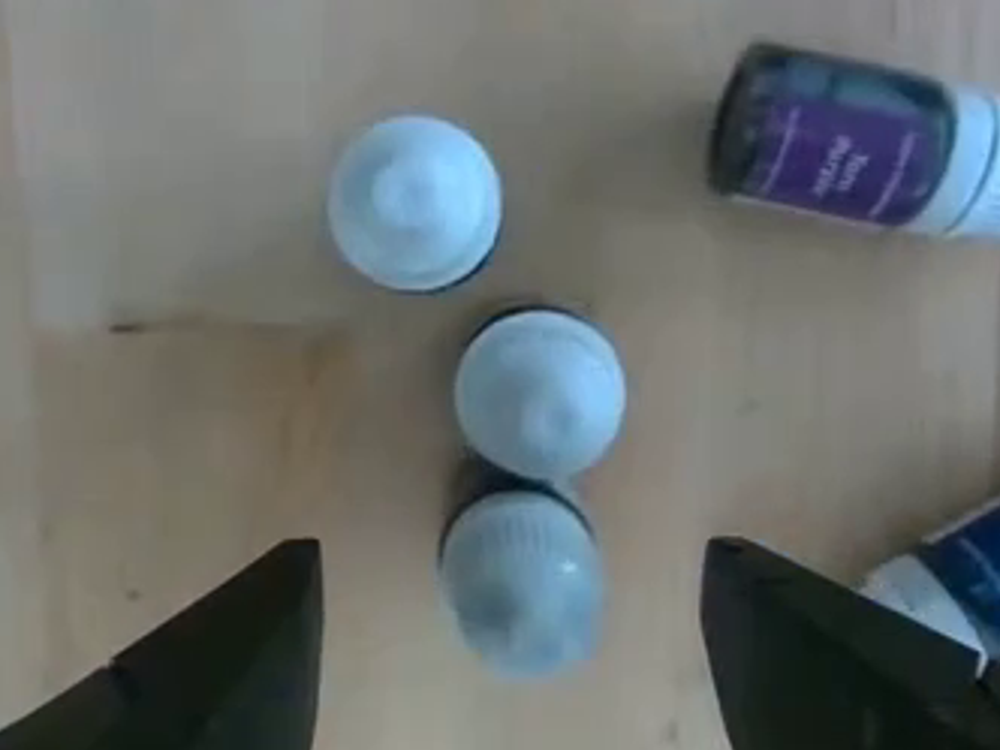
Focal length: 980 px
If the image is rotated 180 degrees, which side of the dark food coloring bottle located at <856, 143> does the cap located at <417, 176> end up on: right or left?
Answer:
right
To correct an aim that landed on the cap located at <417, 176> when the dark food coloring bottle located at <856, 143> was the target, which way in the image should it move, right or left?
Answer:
right
